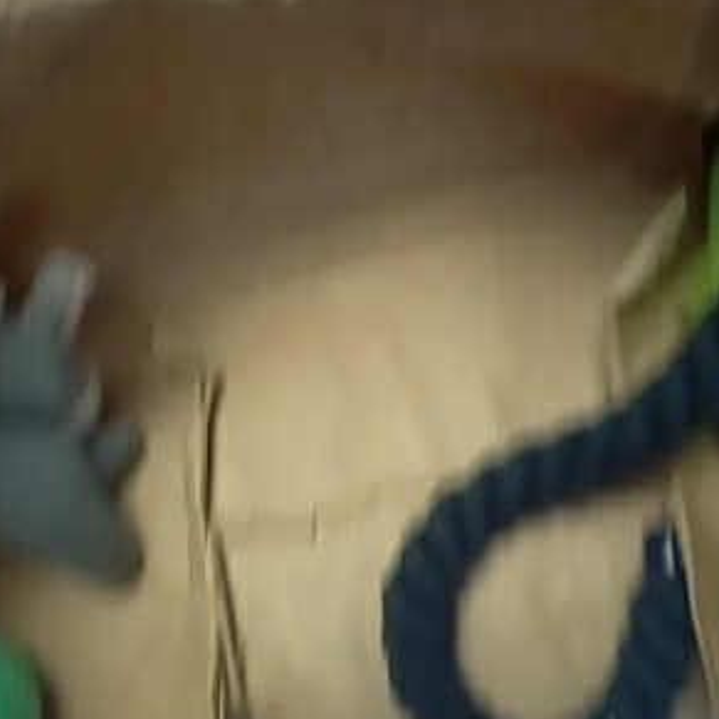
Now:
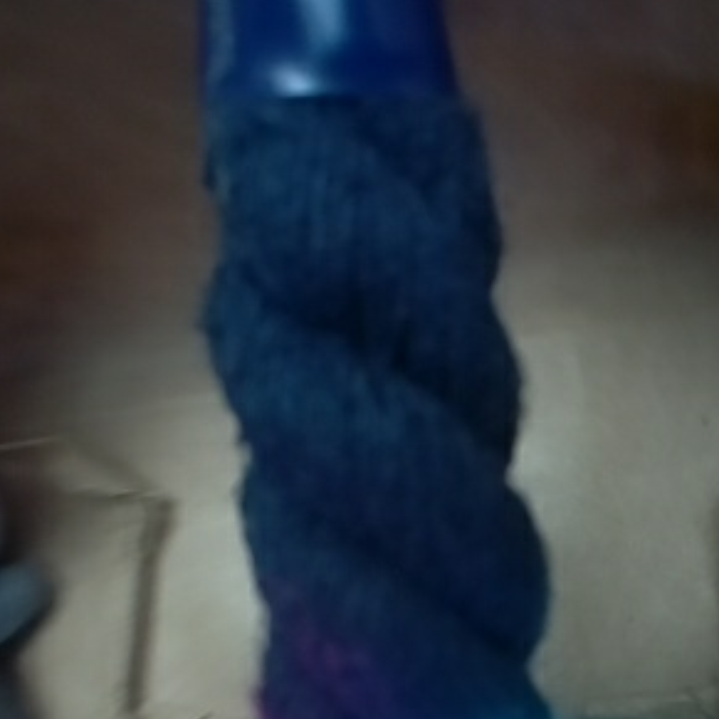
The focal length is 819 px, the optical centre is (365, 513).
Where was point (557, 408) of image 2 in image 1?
[481, 284]
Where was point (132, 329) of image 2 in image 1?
[185, 255]
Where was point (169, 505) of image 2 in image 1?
[220, 371]
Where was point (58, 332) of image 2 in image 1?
[132, 260]
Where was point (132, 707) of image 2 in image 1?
[206, 518]
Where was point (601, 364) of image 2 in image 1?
[507, 253]
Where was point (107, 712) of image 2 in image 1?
[191, 520]
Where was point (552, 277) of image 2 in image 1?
[470, 200]
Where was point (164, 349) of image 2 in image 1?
[209, 268]
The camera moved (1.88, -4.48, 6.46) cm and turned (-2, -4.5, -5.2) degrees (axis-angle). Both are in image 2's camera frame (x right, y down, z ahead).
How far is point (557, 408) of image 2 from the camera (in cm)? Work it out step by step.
Same point in image 1: (481, 284)
Lens distortion: small
Corrected for the turn = (481, 284) rotated by (2, 4.5, 5.2) degrees = (571, 264)
Disparity in y = 264 − 408 = -144 px
Pixels from centre = 264 − 513 = -249 px
Depth = (focal length × move down − pixels from centre × move ahead) ÷ disparity = (819 × (-4.48) − (-249) × 6.46) ÷ (-144) = (-3669.12 − (-1608.54)) ÷ (-144) = -2060.58 ÷ (-144) = 14.3 cm
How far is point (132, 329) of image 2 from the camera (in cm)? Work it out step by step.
Same point in image 1: (185, 255)
Lens distortion: small
Corrected for the turn = (185, 255) rotated by (2, 4.5, 5.2) degrees = (275, 214)
Disparity in x = 275 − 132 = 143 px
Pixels from centre = 275 − 365 = -90 px
Depth = (focal length × move right − pixels from centre × move ahead) ÷ disparity = (819 × 1.88 − (-90) × 6.46) ÷ 143 = (1539.72 − (-581.4)) ÷ 143 = 2121.12 ÷ 143 = 14.8 cm
